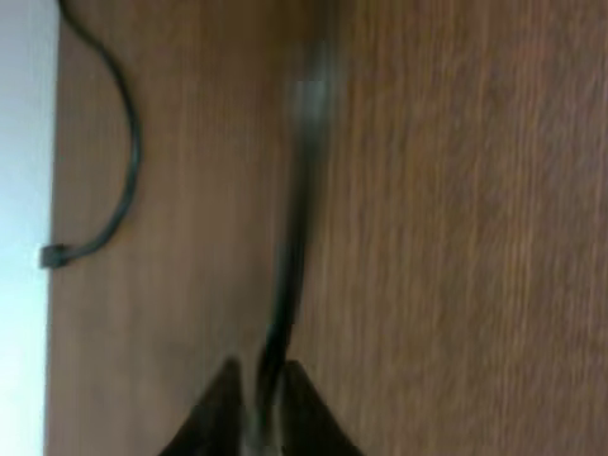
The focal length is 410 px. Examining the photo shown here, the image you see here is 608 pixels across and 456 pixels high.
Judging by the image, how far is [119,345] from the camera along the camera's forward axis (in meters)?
0.234

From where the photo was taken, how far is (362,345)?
15.3 centimetres

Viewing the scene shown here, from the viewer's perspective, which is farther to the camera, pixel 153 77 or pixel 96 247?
pixel 96 247

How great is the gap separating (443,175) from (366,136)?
0.032m

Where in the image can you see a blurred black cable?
(291,274)

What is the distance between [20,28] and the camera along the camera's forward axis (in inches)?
10.15

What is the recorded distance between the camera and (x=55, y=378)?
10.83 inches

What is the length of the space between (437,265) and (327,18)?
4.09 inches

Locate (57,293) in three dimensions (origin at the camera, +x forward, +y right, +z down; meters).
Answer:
(0.275, -0.175, 0.047)

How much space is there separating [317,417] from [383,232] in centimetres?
9.3

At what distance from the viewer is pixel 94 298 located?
250 mm

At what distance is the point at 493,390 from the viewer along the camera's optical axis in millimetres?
131

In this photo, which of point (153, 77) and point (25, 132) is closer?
point (153, 77)

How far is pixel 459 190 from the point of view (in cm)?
13.7

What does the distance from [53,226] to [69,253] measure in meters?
0.031

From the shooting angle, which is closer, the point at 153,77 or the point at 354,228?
the point at 354,228

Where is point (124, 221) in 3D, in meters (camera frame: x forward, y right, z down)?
(0.234, -0.106, -0.004)

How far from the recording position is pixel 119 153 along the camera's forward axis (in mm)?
238

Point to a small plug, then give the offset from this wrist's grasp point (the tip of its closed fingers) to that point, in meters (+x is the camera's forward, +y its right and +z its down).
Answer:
[52, 255], offset (0.178, -0.167, -0.015)
